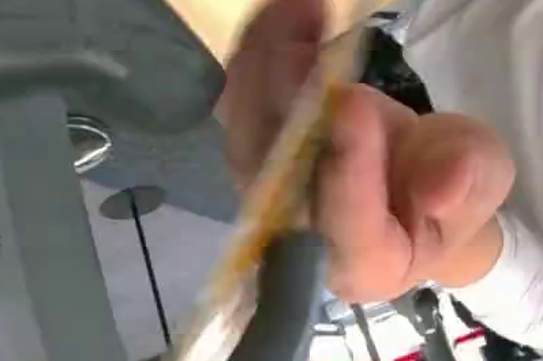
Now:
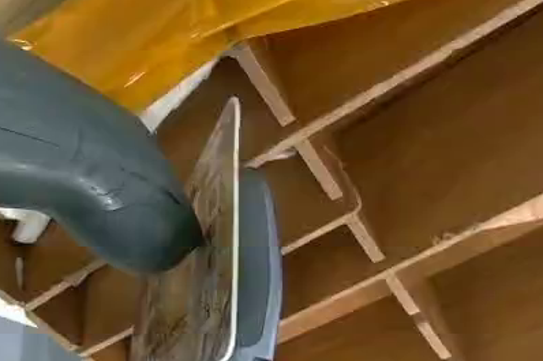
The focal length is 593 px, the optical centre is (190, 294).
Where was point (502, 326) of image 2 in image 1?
out of view
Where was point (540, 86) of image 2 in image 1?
out of view
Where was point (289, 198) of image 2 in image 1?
out of view
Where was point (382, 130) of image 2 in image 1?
out of view
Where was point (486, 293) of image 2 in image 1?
out of view
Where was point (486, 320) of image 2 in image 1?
out of view
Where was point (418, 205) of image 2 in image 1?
out of view
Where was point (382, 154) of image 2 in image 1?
out of view
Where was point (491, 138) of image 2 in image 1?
out of view
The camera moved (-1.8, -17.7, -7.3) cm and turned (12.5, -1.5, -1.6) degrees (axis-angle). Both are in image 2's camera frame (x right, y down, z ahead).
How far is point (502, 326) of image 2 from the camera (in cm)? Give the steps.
In image 1: out of view, so can't triangulate
Depth ≈ 21.4 cm
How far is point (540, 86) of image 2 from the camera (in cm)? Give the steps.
In image 1: out of view, so can't triangulate
Depth ≈ 15.8 cm
